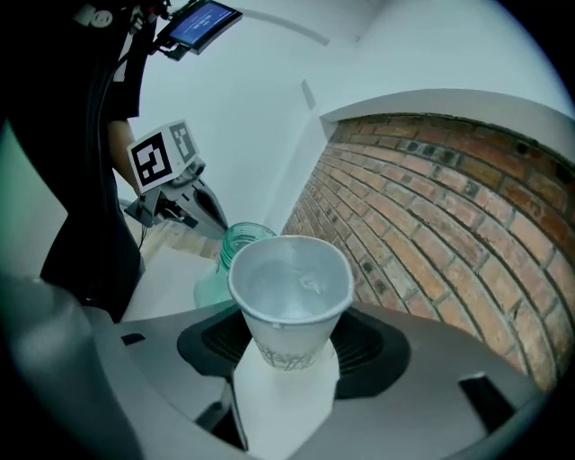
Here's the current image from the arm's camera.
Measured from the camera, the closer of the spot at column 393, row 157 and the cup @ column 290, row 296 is the cup @ column 290, row 296.
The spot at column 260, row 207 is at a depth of 125 cm.
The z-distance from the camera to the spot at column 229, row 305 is 7 cm.
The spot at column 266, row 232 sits 16 cm from the camera.
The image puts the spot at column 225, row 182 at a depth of 112 cm.
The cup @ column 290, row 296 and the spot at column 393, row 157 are 58 cm apart.
